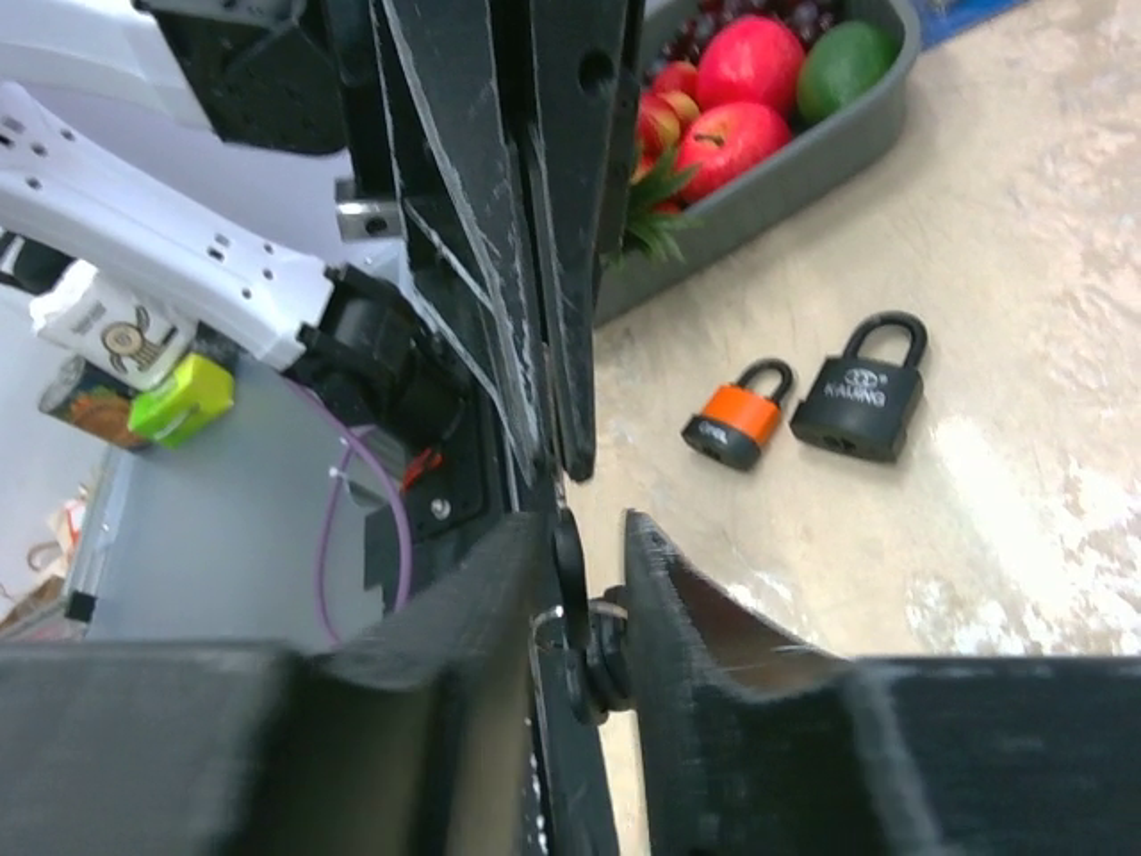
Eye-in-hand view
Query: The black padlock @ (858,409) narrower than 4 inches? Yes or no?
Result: Yes
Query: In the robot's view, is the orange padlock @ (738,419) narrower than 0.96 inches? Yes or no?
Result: No
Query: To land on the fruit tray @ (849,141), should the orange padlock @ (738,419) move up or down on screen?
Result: up
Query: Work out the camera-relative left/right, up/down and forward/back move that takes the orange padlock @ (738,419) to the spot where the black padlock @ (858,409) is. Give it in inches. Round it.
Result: 2 right, 0 up and 2 back
